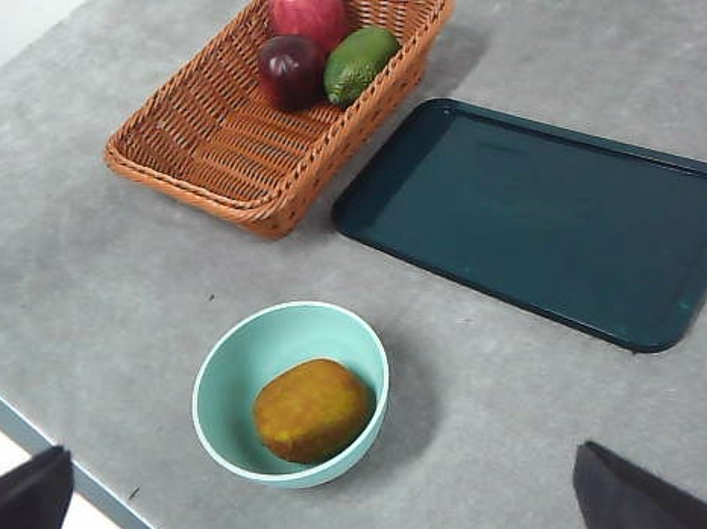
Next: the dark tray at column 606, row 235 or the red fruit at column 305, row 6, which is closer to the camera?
the dark tray
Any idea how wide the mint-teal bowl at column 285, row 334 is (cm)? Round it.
12 cm
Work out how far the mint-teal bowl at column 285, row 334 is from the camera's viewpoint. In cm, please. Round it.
45 cm
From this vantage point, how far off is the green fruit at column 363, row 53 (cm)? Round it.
57 cm
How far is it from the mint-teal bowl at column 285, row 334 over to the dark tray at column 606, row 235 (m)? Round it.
0.23 m
